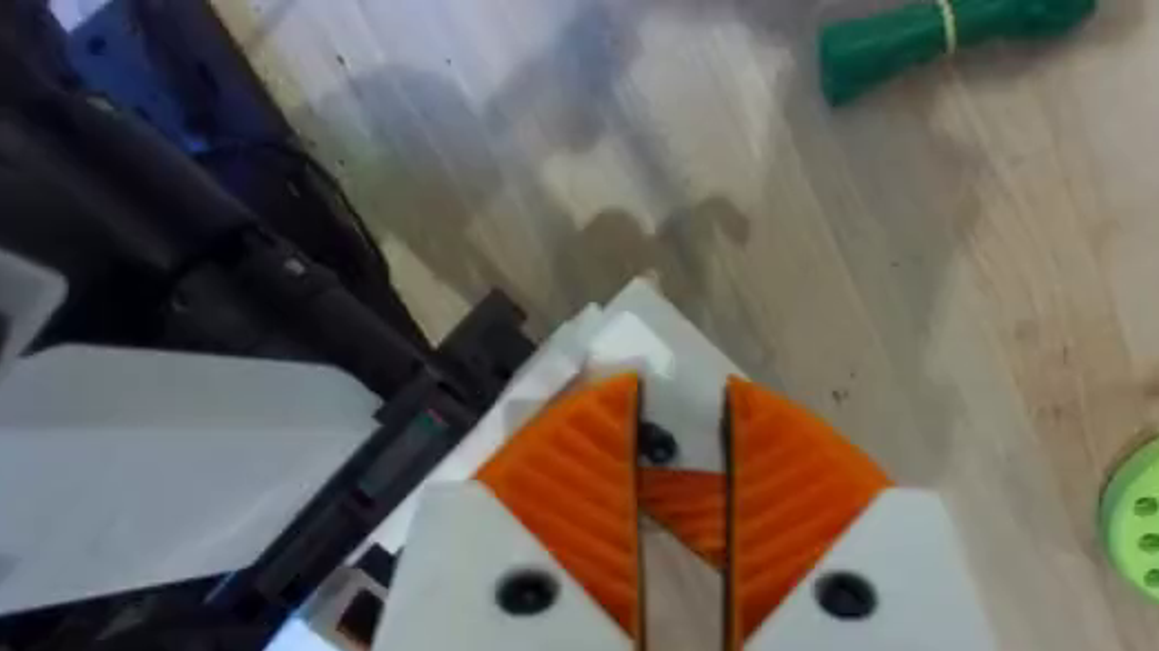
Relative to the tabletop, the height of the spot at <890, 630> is 11.2 inches.
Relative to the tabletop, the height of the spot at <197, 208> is 7.0 inches.
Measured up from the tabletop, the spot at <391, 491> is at 7.8 inches.
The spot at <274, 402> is 8.5 inches above the tabletop.
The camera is 14.0 inches above the tabletop.
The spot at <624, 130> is 0.0 inches above the tabletop.
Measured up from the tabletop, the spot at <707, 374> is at 6.7 inches.
